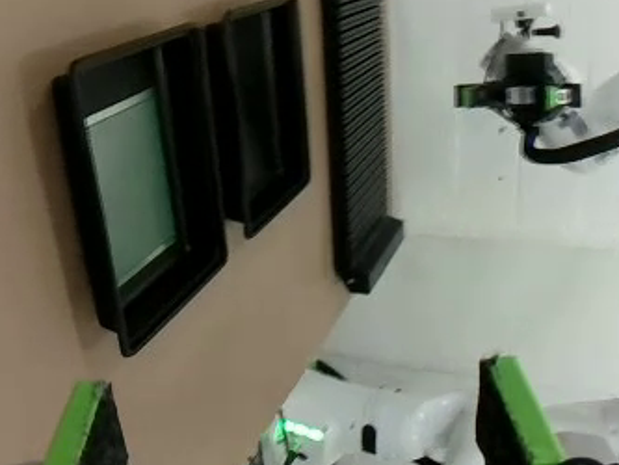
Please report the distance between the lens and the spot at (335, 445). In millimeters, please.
Depth: 1053 mm.
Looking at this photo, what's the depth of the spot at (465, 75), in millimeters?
Maybe 1881 mm.
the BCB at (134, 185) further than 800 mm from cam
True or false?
False.
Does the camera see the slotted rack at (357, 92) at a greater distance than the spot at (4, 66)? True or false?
True.
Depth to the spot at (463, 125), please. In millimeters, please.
Depth: 1932 mm.
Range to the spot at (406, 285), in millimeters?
Around 2117 mm.
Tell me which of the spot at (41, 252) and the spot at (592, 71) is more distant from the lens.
The spot at (592, 71) is deeper.
